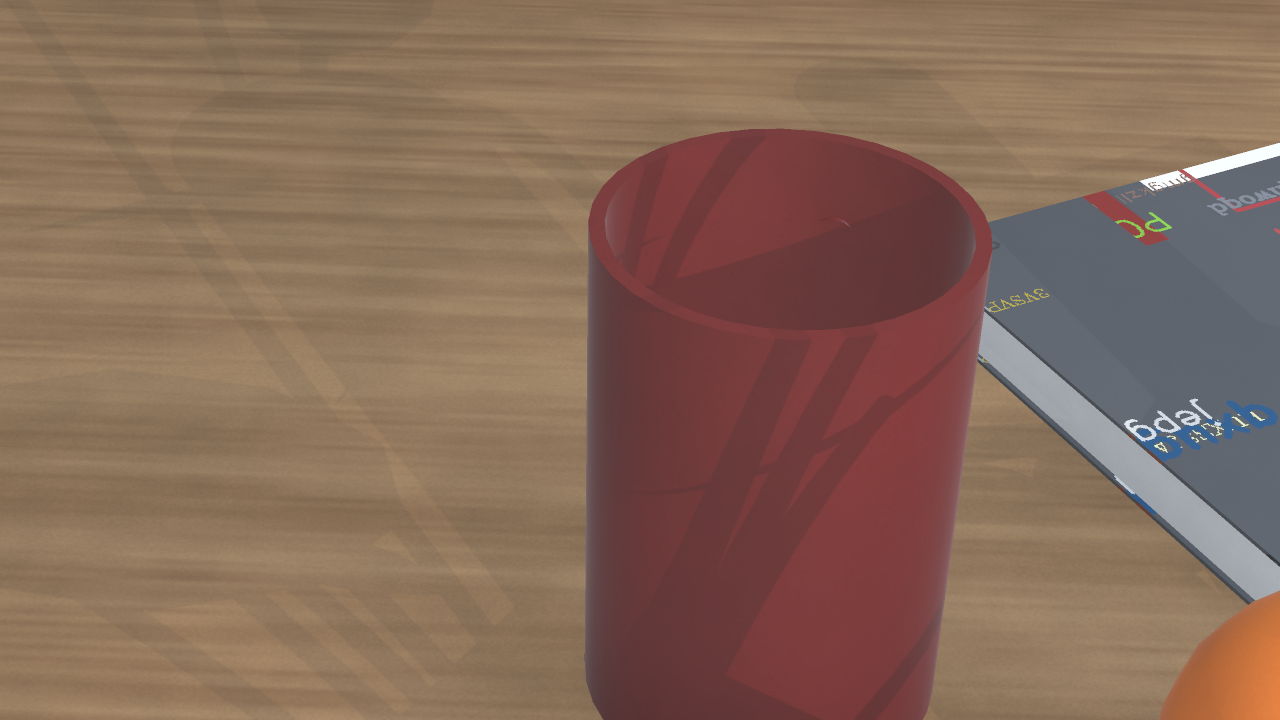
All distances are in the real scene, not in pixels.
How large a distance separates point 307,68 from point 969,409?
33.1 cm

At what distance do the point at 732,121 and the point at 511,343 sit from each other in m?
0.135

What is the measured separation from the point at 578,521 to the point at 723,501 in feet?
0.367

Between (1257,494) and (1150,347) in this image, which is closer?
(1257,494)

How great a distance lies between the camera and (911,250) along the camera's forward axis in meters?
0.414

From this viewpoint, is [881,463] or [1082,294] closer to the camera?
[881,463]

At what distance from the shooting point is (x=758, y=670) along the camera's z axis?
0.400 meters

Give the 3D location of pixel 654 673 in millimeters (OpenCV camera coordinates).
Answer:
(3, 61, 411)

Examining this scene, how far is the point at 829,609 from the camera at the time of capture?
15.45 inches

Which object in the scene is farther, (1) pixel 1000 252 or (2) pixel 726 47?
(2) pixel 726 47

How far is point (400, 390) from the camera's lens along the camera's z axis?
52.7 centimetres

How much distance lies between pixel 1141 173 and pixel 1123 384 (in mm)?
135

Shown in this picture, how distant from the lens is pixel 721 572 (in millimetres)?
388

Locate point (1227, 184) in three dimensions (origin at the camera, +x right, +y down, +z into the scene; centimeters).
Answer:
(16.2, -4.8, 58.6)

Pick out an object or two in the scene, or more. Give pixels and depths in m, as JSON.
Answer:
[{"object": "mug", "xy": [772, 439], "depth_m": 0.369}]

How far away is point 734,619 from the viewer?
39.4cm

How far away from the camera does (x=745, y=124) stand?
2.107 feet

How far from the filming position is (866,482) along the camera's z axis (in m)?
0.377
